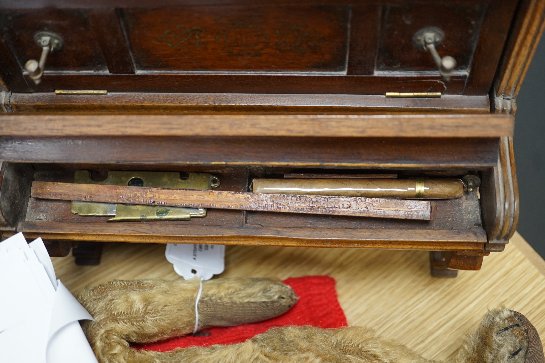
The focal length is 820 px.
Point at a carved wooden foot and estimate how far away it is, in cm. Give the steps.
Location: (454, 262)
Endpoints: (430, 265), (489, 253)
Apparent size = sqrt((489 - 430)**2 + (265 - 253)**2) = 60 px
Real size ~ 4.0 cm
Distance from the camera = focal length * real size / apparent size = 820 * 4.0 / 60 = 54.7 cm
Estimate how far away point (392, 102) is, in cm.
52.0
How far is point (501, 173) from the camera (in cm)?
50.2
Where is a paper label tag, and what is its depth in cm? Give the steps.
Location: (196, 259)
Endpoints: (164, 254), (224, 262)
Apparent size = sqrt((224 - 164)**2 + (262 - 254)**2) = 61 px
Real size ~ 4.5 cm
Distance from the camera = focal length * real size / apparent size = 820 * 4.5 / 61 = 60.5 cm
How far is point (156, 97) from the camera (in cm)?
53.1
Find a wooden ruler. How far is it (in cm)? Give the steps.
Location: (235, 200)
Endpoints: (33, 189), (431, 211)
Apparent size = sqrt((431 - 33)**2 + (211 - 189)**2) = 399 px
Real size ~ 25.4 cm
Distance from the camera = focal length * real size / apparent size = 820 * 25.4 / 399 = 52.2 cm
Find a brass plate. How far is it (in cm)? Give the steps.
Location: (145, 182)
Endpoints: (72, 202), (217, 184)
Apparent size = sqrt((217 - 72)**2 + (202 - 184)**2) = 146 px
Real size ~ 9.6 cm
Distance from the camera = focal length * real size / apparent size = 820 * 9.6 / 146 = 53.9 cm
